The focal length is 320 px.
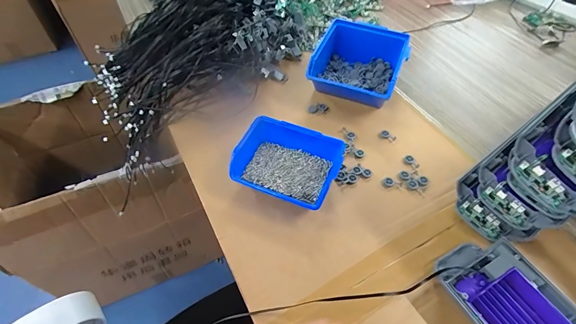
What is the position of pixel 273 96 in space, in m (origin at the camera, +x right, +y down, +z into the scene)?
(-0.021, -0.097, 0.469)

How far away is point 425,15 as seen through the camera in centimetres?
66.0

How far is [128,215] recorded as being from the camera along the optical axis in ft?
2.28

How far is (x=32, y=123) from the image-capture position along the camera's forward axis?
0.82 metres

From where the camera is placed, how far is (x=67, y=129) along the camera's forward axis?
0.88 metres

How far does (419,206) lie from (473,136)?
7.14 inches

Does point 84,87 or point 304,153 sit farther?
point 84,87

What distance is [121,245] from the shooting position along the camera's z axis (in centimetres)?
77.5

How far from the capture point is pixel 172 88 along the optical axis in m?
0.44

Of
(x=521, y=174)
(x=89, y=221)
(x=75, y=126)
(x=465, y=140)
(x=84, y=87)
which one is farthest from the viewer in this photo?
(x=75, y=126)

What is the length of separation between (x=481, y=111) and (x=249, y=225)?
0.40 metres

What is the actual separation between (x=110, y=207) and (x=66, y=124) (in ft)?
1.20

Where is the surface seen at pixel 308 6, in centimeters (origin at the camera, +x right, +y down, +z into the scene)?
(4.1, -30.9, 62.9)

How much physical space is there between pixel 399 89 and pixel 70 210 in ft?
2.17

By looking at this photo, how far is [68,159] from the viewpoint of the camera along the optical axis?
3.108 feet

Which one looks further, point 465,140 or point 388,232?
point 465,140

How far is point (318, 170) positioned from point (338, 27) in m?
0.25

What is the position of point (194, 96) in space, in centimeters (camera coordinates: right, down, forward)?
(-12.9, -9.0, 43.8)

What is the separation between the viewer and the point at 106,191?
650 millimetres

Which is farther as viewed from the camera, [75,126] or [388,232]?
[75,126]

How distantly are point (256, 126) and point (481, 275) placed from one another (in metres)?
0.27

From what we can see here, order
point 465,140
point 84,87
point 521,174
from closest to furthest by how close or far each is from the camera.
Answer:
point 521,174 → point 465,140 → point 84,87

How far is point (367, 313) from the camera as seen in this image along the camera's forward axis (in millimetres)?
284
